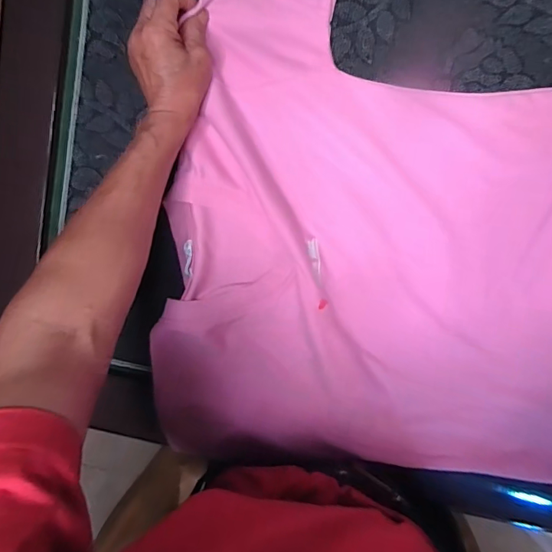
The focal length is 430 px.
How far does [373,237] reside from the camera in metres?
0.425

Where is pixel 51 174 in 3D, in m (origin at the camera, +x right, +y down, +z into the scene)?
(-0.226, -0.104, 0.429)

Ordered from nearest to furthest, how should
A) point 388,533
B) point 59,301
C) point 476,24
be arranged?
1. point 59,301
2. point 388,533
3. point 476,24

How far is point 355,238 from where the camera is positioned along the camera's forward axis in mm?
426

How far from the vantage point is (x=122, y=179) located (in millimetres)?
331

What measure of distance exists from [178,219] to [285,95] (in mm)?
160

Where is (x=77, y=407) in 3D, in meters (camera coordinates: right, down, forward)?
(-0.117, 0.076, 0.270)

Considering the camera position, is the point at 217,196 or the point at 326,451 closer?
the point at 217,196

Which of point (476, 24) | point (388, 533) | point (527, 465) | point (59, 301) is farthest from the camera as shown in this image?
point (527, 465)

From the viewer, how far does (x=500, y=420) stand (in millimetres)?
457

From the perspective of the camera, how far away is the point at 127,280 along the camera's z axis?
33.0 cm

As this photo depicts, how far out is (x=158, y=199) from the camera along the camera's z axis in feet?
1.172

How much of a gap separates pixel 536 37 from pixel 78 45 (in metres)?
0.432

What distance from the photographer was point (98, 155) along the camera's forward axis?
0.428m

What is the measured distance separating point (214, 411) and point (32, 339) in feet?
0.772

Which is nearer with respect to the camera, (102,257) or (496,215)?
(102,257)

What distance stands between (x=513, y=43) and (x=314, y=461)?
459mm

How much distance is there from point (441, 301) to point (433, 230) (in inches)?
2.83

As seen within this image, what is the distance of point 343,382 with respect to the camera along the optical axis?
44.8cm

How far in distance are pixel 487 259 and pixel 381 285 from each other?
0.343ft

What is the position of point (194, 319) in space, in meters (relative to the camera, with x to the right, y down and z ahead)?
(-0.081, 0.040, 0.437)

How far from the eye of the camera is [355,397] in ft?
1.486

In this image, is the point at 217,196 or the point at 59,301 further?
the point at 217,196
